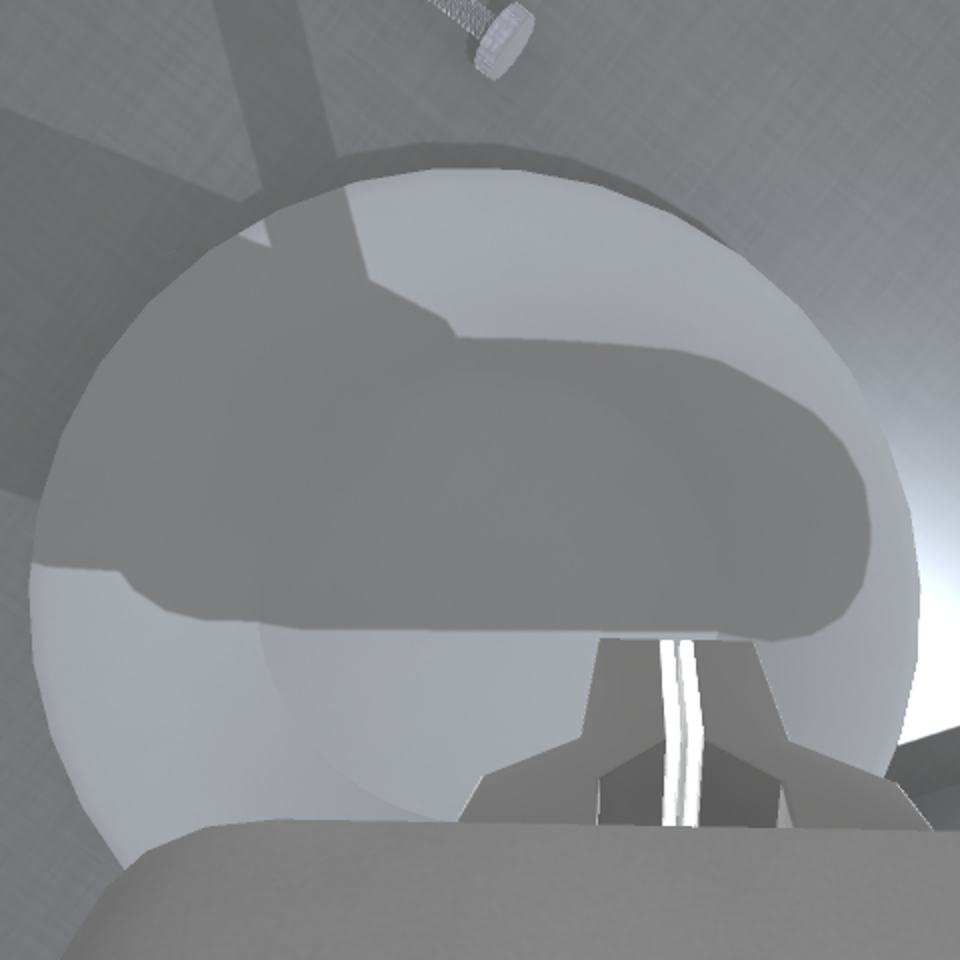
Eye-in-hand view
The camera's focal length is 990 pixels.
(1) How far would the fingers have to move in a straight line to touch the plate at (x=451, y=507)?
Solution: The plate is located 7.0 cm from the end effector's fingertips.
(2) Estimate the left/right move needed to align the gripper with the point at (x=943, y=479).
Solution: Relative to the jaws, the side-to-side position of the point at (x=943, y=479) is 6.0 cm right.
(3) Straight-line distance, gripper fingertips to the point at (x=211, y=743)?
Solution: The point at (x=211, y=743) is located 10.3 cm from the end effector's fingertips.
(4) How would you describe where the point at (x=345, y=423) is, relative to the fingers, on all three gripper axes?
Solution: The gripper-frame move from the fingertips to the point at (x=345, y=423) is 6.5 cm left, 2.7 cm up and 5.7 cm forward.
(5) Given the gripper's current pointing direction, how far ahead of the fingertips is the point at (x=943, y=479)?
Solution: For the fingertips to be even with the point at (x=943, y=479), the arm must advance 6.1 cm.
(6) Using the camera on the wrist, should the hand be nudged up or down to point right at the point at (x=943, y=479)?
Solution: For pointing at the point at (x=943, y=479), the required shift in the wrist image is up.
